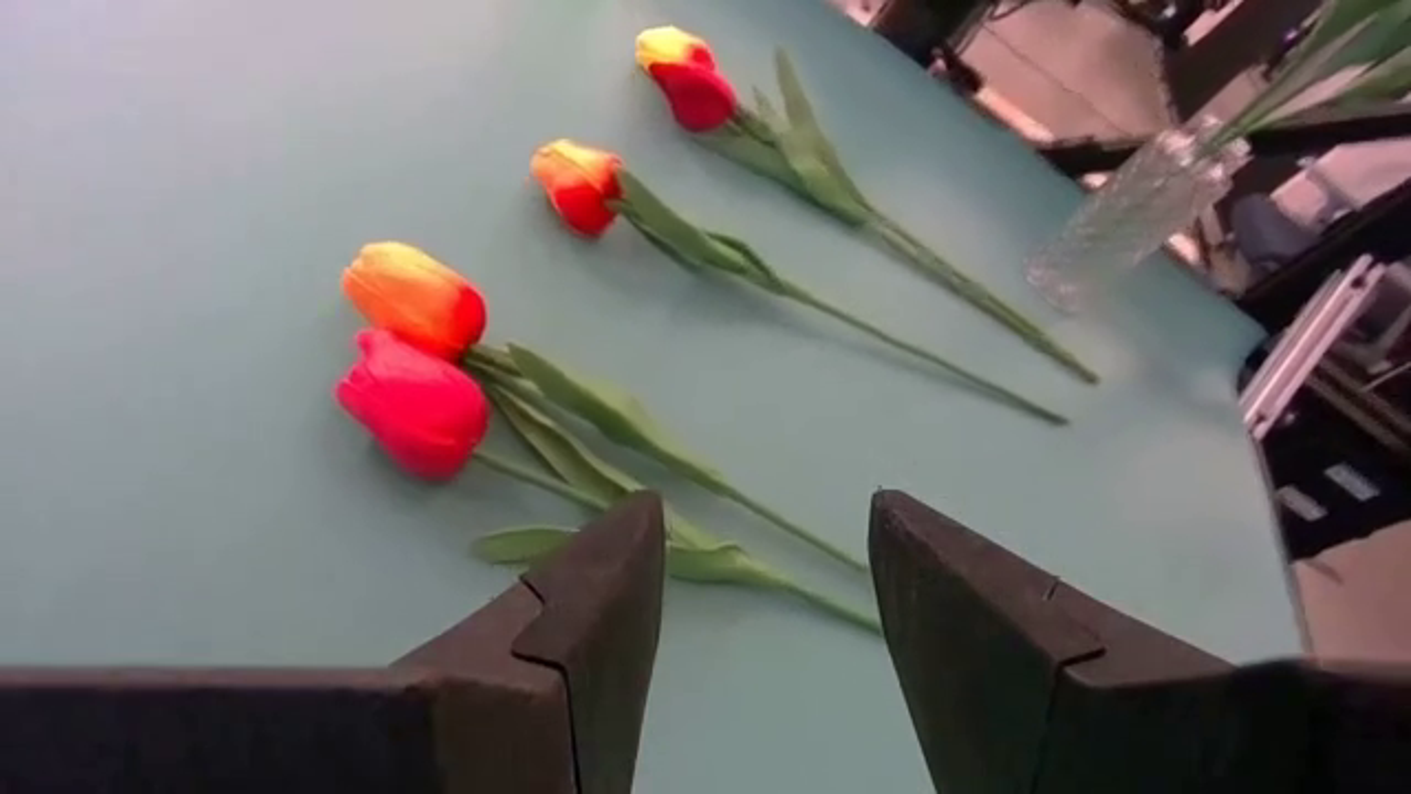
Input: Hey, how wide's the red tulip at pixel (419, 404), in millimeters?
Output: 41 millimeters.
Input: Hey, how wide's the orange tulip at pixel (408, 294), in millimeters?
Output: 26 millimeters.
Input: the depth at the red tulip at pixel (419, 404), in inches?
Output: 8.0 inches.
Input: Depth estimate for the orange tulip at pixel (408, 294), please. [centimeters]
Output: 21.9 centimeters.
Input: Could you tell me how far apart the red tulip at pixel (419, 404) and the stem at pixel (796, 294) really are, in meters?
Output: 0.201 meters.
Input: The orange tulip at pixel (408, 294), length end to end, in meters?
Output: 0.043 meters.
